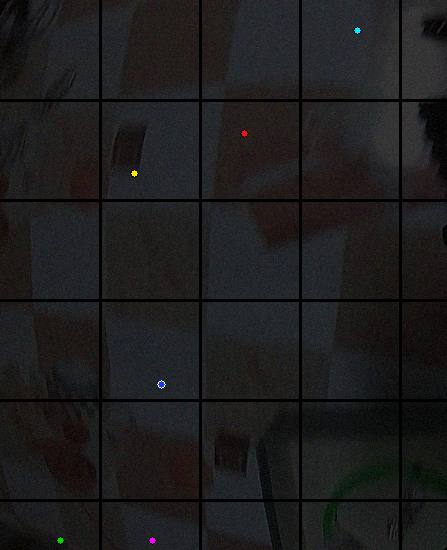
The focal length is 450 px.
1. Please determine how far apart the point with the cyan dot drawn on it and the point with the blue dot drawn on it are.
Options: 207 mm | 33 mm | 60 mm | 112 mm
207 mm
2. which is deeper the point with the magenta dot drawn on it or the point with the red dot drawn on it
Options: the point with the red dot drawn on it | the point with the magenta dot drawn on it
the point with the magenta dot drawn on it
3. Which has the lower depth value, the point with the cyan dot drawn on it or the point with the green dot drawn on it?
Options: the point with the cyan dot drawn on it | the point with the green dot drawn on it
the point with the cyan dot drawn on it
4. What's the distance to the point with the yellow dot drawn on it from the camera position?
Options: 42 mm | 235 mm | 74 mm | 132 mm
235 mm
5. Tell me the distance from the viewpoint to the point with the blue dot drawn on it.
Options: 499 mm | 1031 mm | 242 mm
242 mm
